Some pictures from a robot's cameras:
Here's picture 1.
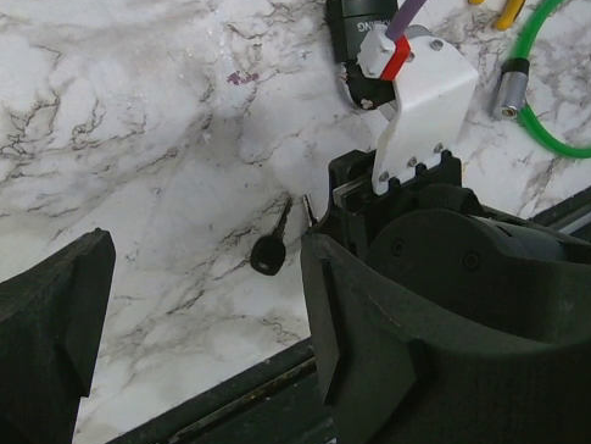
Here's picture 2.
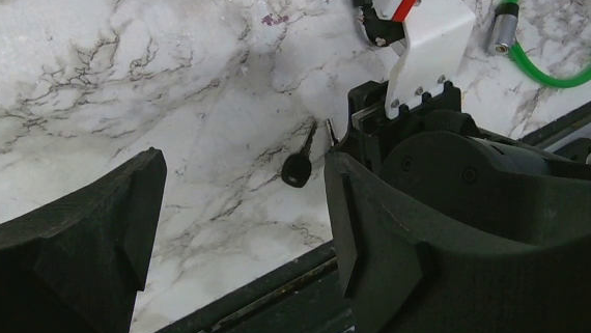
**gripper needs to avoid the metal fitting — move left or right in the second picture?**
left

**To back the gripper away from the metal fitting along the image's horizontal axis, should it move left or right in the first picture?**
left

